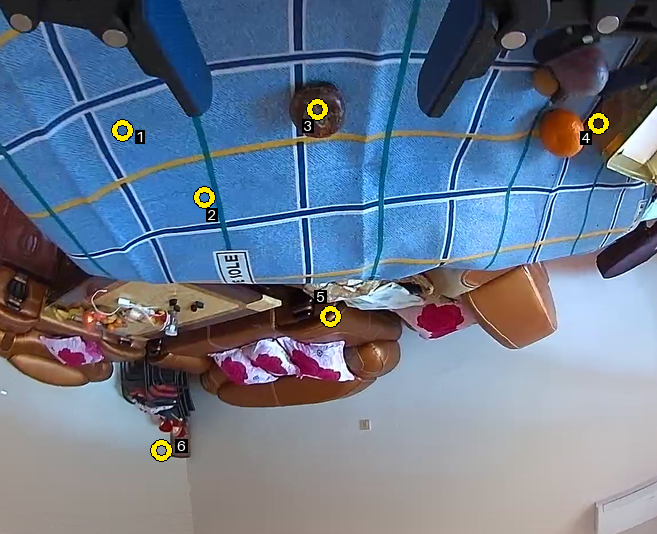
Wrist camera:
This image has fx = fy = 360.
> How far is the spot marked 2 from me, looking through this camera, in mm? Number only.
304
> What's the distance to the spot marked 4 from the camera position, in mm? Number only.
269
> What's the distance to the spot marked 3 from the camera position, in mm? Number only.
229
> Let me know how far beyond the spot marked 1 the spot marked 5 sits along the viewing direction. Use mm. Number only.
1873
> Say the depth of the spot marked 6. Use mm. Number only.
3567
